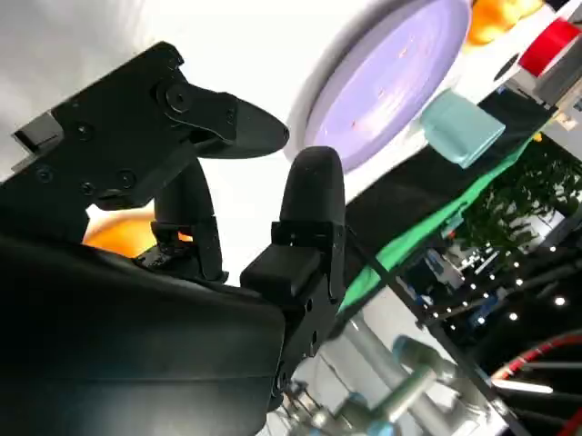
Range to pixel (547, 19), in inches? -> 23 inches.
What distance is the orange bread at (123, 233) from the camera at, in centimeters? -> 24 centimeters.
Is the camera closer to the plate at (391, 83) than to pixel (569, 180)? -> Yep.
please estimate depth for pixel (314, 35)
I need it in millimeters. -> 227 millimeters.
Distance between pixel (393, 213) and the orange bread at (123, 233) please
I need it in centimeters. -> 79 centimeters.
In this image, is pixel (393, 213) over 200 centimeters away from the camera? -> Nope.
